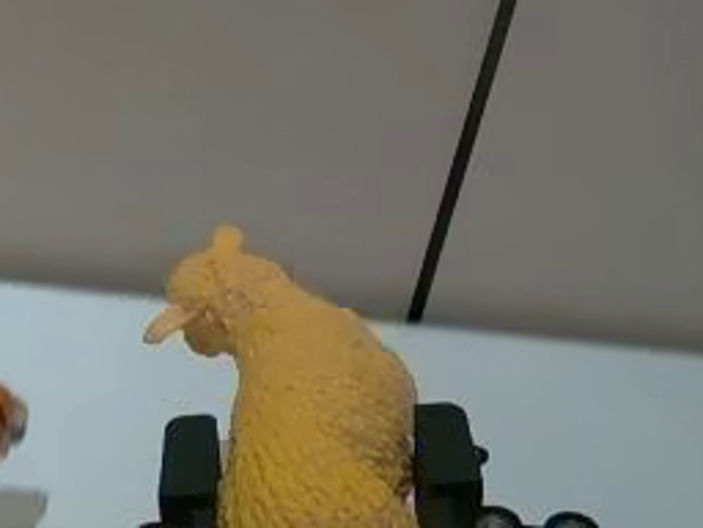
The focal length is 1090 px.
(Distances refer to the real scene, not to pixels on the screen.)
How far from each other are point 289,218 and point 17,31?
8.7 cm

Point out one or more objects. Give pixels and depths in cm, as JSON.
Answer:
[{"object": "yellow woolly animal", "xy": [295, 358], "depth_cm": 17.2}]

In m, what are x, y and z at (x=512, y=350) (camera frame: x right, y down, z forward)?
(0.046, 0.025, 0.318)

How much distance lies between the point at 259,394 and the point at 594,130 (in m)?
0.145

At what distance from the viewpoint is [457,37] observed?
26.0 cm

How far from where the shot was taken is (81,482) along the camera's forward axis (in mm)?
253

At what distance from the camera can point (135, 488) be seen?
256 millimetres

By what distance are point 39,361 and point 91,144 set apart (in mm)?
58

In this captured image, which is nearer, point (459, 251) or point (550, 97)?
point (550, 97)

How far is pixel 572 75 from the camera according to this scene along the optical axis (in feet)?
0.879

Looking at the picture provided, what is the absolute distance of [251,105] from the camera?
27.0cm

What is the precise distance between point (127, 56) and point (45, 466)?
3.95 inches

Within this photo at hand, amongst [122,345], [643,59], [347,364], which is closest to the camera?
[347,364]

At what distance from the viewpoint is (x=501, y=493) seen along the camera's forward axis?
0.279 metres

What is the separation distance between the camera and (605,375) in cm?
31.8

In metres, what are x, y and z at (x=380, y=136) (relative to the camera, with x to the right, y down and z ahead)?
(0.007, -0.033, 0.278)

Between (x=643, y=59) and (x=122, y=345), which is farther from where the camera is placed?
(x=122, y=345)

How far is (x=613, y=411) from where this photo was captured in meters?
0.308
